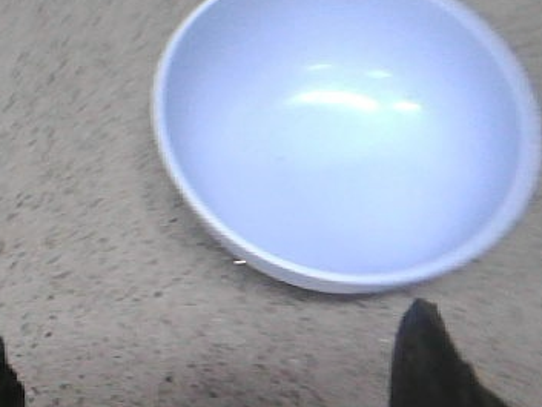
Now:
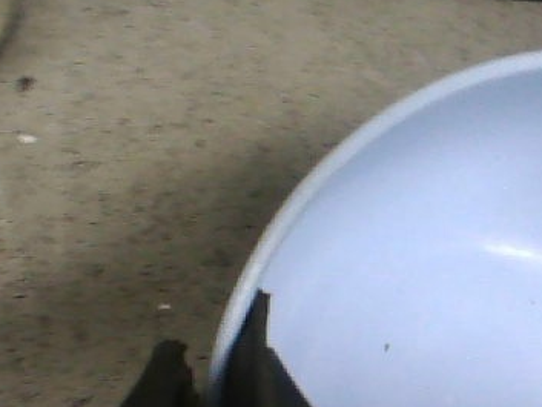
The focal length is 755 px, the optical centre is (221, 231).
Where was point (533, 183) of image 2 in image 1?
out of view
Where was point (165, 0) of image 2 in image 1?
out of view
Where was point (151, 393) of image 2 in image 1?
on the gripper
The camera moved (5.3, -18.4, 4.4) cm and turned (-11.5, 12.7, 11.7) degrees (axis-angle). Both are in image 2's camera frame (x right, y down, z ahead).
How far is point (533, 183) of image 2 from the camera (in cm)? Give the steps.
Same point in image 1: out of view, so can't triangulate
Depth by eye: about 16.0 cm
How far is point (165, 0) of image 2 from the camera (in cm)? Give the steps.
Same point in image 1: out of view, so can't triangulate
Depth by eye: about 32.9 cm
